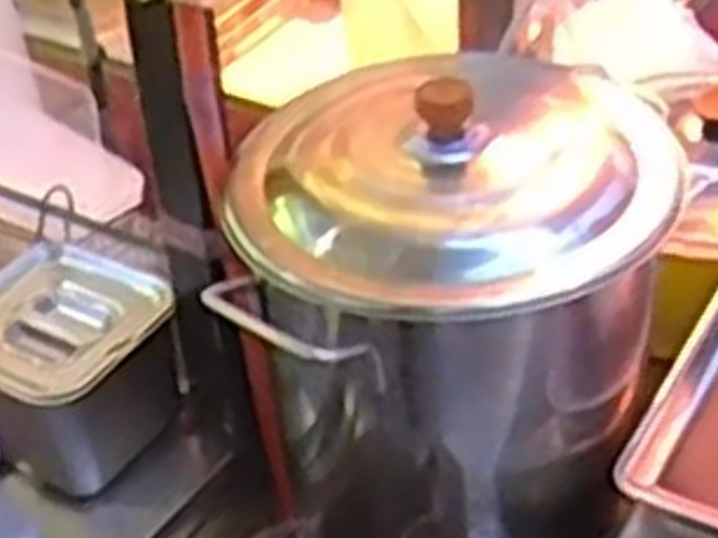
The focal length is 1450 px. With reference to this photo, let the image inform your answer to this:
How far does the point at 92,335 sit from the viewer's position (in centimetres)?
99.6

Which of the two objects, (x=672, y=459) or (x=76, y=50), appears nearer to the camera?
(x=672, y=459)

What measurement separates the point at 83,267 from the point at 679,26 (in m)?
0.528

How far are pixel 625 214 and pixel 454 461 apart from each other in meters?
0.185

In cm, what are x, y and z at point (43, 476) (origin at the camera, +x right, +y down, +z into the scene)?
(-22.4, 14.6, 100.7)

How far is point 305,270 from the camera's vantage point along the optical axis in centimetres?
81.6

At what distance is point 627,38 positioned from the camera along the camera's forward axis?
1.205 metres

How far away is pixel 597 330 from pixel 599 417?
0.234 feet

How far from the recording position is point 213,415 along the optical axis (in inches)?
41.31

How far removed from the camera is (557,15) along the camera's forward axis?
1.146m

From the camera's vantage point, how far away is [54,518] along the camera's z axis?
991 millimetres

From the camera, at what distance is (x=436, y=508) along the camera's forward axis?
90.7 cm

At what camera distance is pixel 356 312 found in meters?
0.799

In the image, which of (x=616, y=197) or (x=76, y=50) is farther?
(x=76, y=50)

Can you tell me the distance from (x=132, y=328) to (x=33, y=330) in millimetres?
75

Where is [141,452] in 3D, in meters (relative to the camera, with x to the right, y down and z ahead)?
(-0.160, 0.135, 1.051)

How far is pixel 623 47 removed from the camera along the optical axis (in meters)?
1.202

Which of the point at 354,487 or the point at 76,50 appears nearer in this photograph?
the point at 354,487

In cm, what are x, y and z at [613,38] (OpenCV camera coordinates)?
(20.5, -18.5, 120.0)

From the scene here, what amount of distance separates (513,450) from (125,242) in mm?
345

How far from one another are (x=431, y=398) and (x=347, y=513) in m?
0.106
